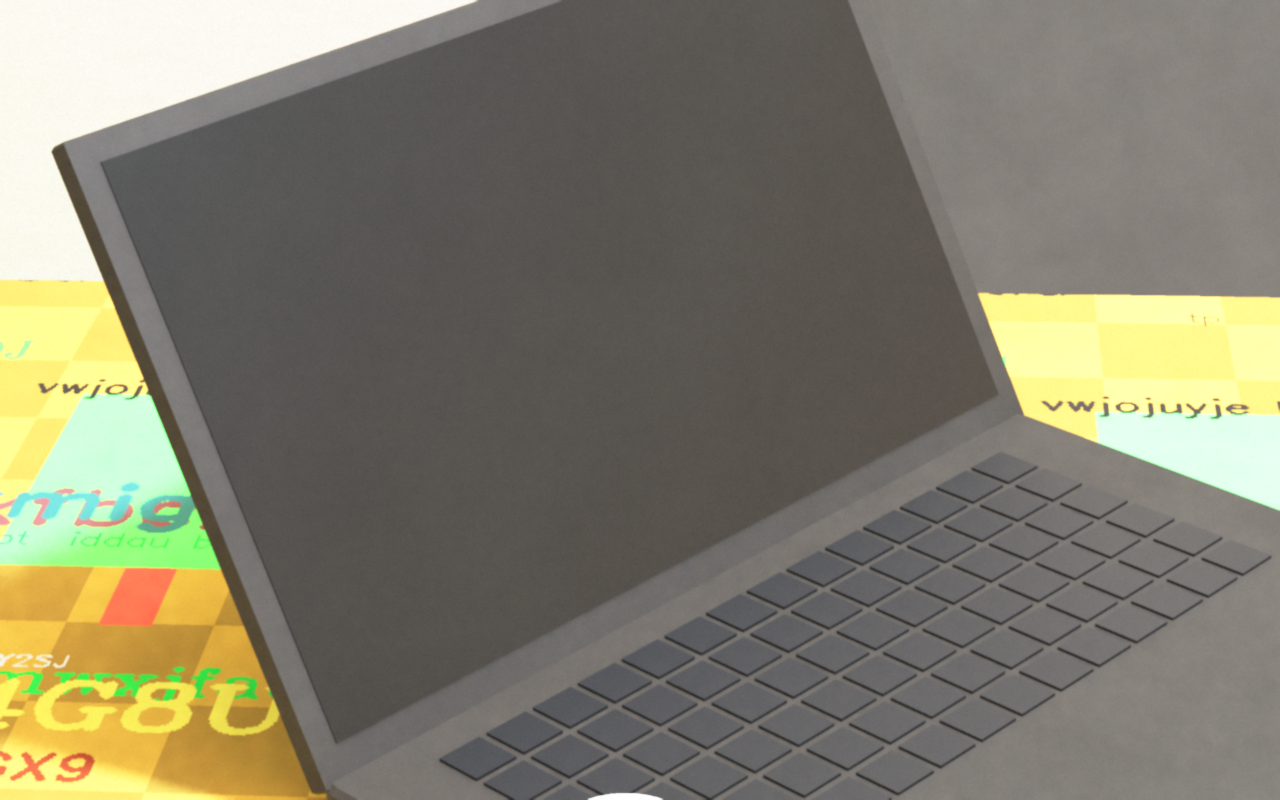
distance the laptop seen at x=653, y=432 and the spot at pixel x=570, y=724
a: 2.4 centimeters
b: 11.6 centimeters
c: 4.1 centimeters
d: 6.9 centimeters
b
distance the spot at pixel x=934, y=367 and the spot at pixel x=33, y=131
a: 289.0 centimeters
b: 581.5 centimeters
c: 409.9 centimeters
a
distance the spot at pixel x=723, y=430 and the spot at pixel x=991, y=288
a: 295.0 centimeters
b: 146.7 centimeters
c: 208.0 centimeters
b
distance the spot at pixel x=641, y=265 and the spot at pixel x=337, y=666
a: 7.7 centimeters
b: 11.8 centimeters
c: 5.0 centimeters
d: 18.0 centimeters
d
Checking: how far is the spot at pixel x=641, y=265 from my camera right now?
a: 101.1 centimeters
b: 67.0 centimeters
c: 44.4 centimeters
a
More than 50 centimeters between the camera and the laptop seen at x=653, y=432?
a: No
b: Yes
b
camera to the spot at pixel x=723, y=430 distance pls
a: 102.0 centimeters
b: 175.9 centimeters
a
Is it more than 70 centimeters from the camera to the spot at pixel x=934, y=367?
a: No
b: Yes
b
